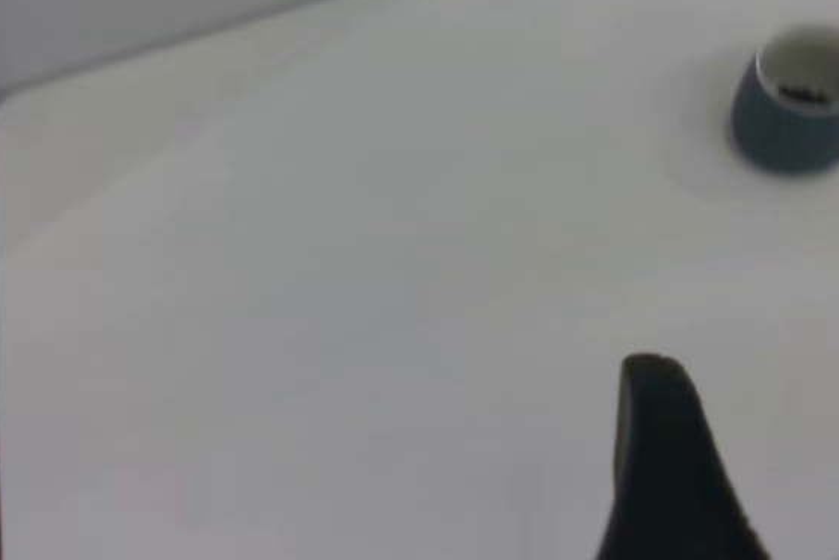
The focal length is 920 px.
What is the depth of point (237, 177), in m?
0.741
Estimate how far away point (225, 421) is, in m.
0.640
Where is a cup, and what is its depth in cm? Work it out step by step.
Position in the image: (805, 95)
Opposite edges: (785, 171), (822, 26)
Apparent size = √((822 - 785)² + (171 - 26)²) = 150 px
True size ≈ 10.5 cm
Depth = focal length · true size / apparent size = 920 · 10.5 / 150 = 64.4 cm
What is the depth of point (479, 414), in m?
0.622
